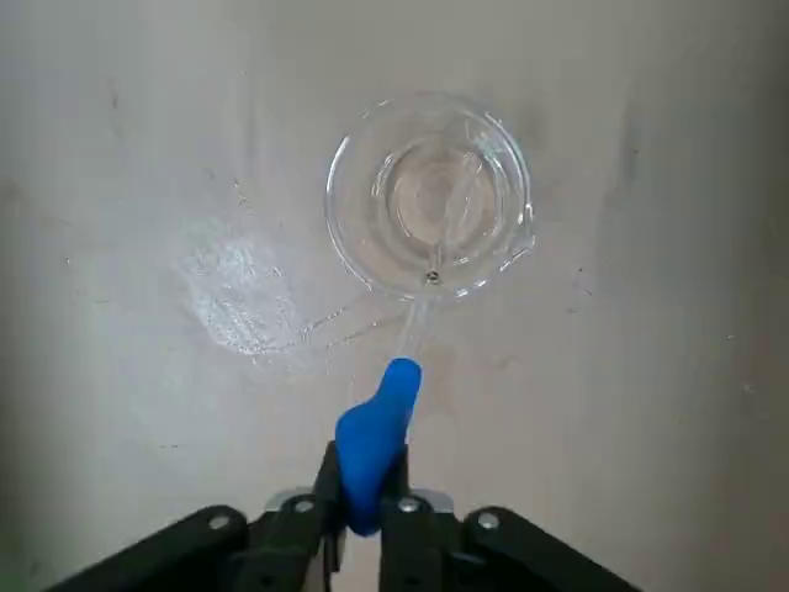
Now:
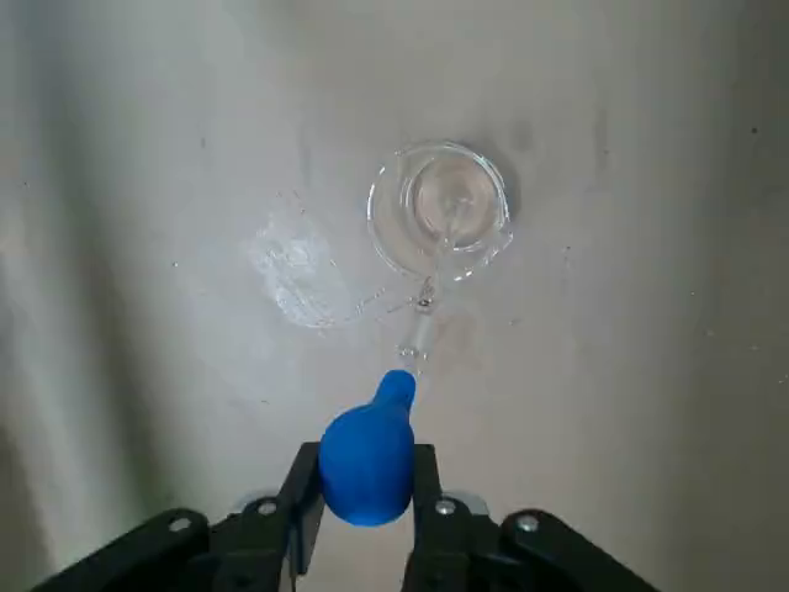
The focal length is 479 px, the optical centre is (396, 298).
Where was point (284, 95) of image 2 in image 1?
[226, 48]
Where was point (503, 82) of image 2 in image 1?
[512, 51]
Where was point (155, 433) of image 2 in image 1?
[27, 484]
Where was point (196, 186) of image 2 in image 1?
[102, 160]
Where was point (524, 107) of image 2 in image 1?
[537, 86]
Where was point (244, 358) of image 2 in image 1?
[154, 389]
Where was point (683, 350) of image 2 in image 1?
[715, 405]
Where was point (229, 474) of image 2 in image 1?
[125, 540]
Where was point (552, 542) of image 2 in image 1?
on the gripper
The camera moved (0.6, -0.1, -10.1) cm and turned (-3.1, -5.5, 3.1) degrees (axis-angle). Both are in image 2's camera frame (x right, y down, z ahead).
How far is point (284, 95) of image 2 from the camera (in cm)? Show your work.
Match in image 1: (226, 48)
Lens distortion: small
Without the rotation = (226, 48) rotated by (3.1, 5.5, -3.1) degrees = (258, 31)
Disparity in y = 31 - 95 = -64 px
Pixels from centre = 31 - 298 = -267 px
Depth = (focal length * move down - pixels from centre * move ahead) / disparity = (479 * (-0.1) - (-267) * (-10.1)) / (-64) = (-47.9 - 2696.7) / (-64) = -2744.6 / (-64) = 42.9 cm
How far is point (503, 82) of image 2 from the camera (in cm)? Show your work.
Match in image 1: (512, 51)
Lens distortion: small
Without the rotation = (512, 51) rotated by (3.1, 5.5, -3.1) degrees = (551, 2)
Disparity in y = 2 - 82 = -80 px
Pixels from centre = 2 - 298 = -296 px
Depth = (focal length * move down - pixels from centre * move ahead) / disparity = (479 * (-0.1) - (-296) * (-10.1)) / (-80) = (-47.9 - 2989.6) / (-80) = -3037.5 / (-80) = 38.0 cm
